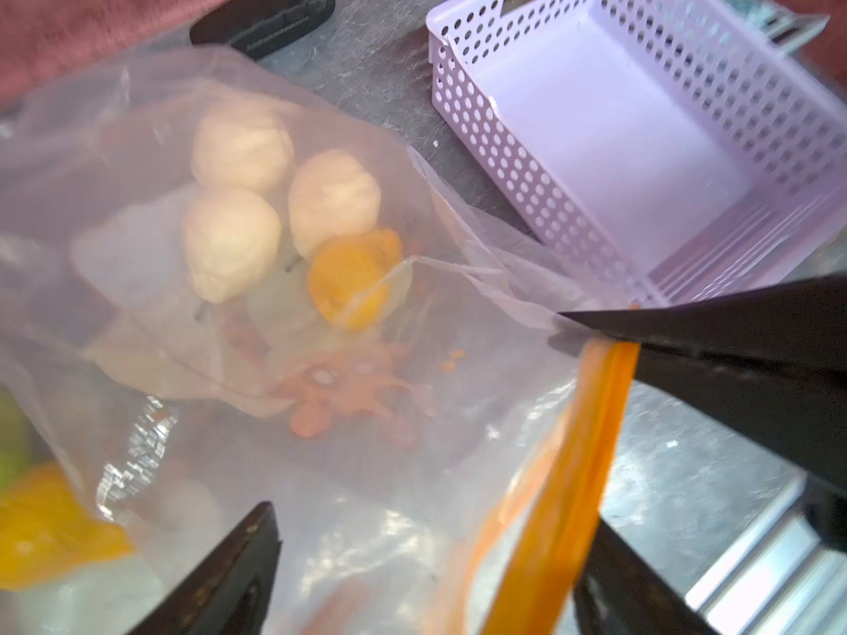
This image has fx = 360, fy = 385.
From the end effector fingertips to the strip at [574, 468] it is 42 mm.
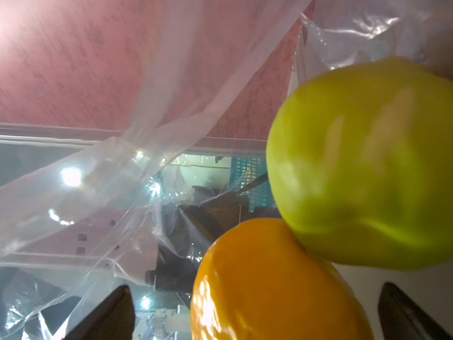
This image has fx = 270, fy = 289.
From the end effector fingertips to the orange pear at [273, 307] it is 18 mm.
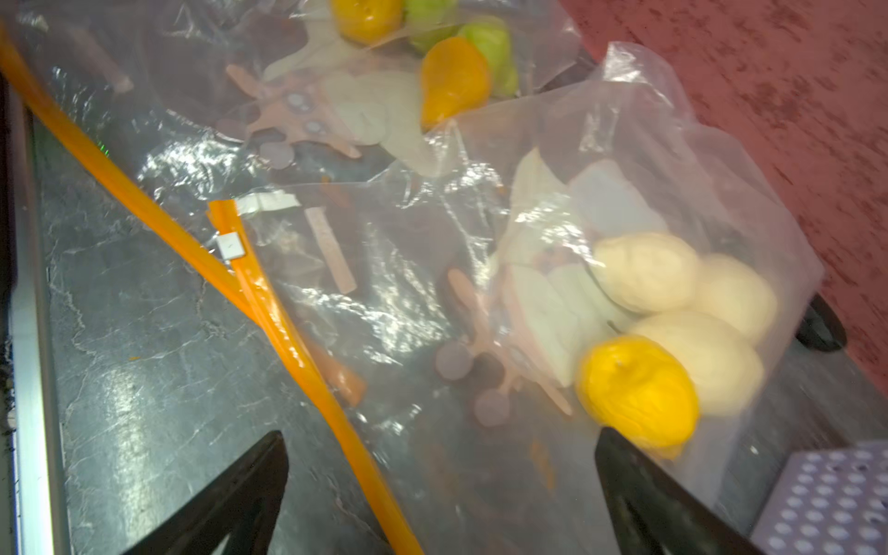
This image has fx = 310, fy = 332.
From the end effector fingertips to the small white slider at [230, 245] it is 153 mm.
